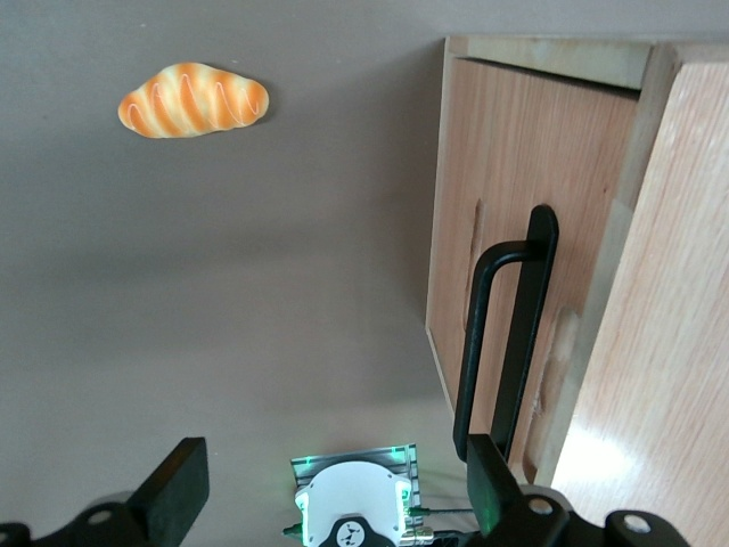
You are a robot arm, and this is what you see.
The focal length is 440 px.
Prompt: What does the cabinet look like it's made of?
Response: It seems to be made of light wood or a wood-look board.

Prompt: Give me the depth of the spot at (491, 509). Answer in centimeters. A rough figure will do.
Response: 12

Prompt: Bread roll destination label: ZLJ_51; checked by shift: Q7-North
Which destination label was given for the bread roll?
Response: ZLJ_51

Prompt: Which object, the handle at pixel (526, 323) or the spot at (136, 290), has more distance to the camera?
Response: spot at (136, 290)

Prompt: Please tell me the depth of the spot at (278, 81) as seen from the camera. Answer in centimeters. A rough figure will do.
Response: 42

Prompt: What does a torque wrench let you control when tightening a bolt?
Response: The amount of torque applied

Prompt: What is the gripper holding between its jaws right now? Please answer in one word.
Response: Nothing

Prompt: Find the depth of the spot at (130, 411). Answer in centimeters. A rough figure will do.
Response: 62

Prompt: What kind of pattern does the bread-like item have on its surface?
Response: It has orange-brown bands alternating with pale cream ones.

